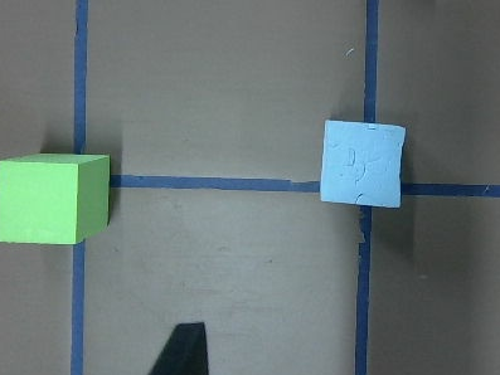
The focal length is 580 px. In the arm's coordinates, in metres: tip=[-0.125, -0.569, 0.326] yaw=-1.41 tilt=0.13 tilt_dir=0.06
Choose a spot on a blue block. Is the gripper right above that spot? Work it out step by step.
Blue block: at (362, 157)
Spot straight below the gripper: (351, 207)
Gap right in the picture ≈ 0.008 m
Gap up in the picture ≈ 0.035 m
Picture right, in the arm's axes = (cos(yaw), sin(yaw)) = (cos(-1.41), sin(-1.41)) = (0.160, -0.987)
Picture up, in the arm's axes = (-sin(yaw), cos(yaw)) = (0.987, 0.160)
Move = gap right × picture right + gap up × picture up = 0.008 × (0.160, -0.987) + 0.035 × (0.987, 0.160) = (0.036, -0.002) m
Target = tip + move = (-0.125, -0.569) + (0.036, -0.002) = (-0.089, -0.571) m
Length of the move = √(0.036² + (-0.002)²) = 0.036 m
Lined up (within 0.02 m)? 0.036 ≥ 0.02, so no
